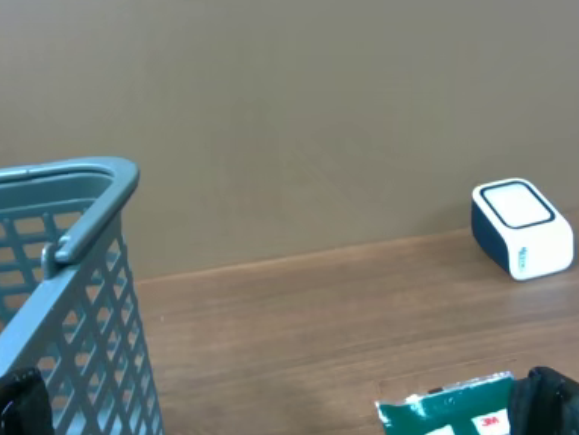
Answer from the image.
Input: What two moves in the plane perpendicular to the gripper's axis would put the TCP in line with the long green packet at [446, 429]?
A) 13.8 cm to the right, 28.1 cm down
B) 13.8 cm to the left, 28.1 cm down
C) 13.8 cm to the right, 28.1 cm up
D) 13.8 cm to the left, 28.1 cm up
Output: A
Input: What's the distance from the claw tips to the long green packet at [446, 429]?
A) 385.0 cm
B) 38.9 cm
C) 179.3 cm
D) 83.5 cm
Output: B
